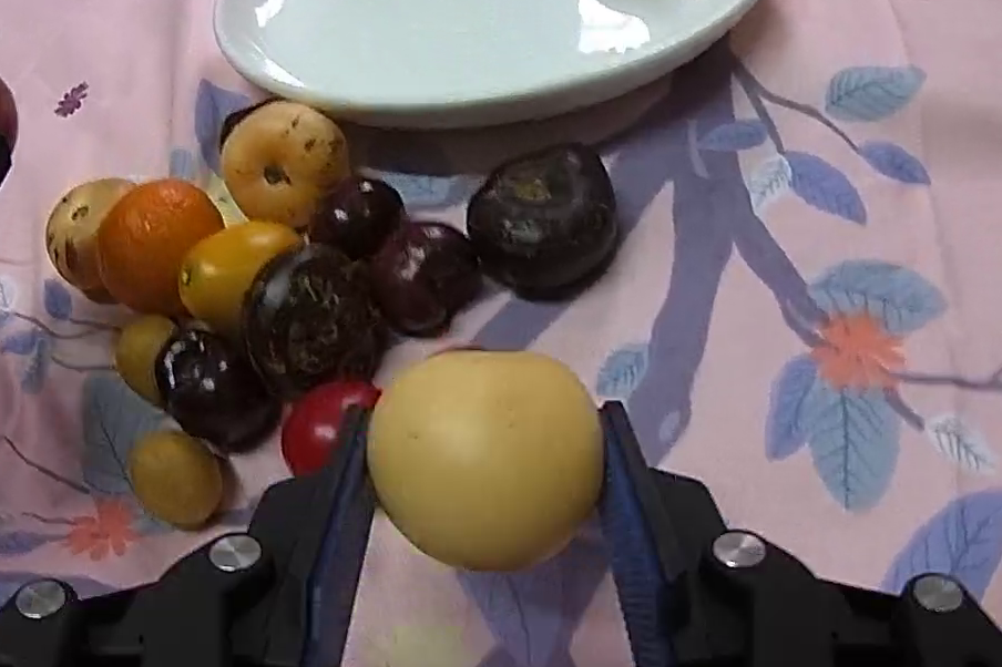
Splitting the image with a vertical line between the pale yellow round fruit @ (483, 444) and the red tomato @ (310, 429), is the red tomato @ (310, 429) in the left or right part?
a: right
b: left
b

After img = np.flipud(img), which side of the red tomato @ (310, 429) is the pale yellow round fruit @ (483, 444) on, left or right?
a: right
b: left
a

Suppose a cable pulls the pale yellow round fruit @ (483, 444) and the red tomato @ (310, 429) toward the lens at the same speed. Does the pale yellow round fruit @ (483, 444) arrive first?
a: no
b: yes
b

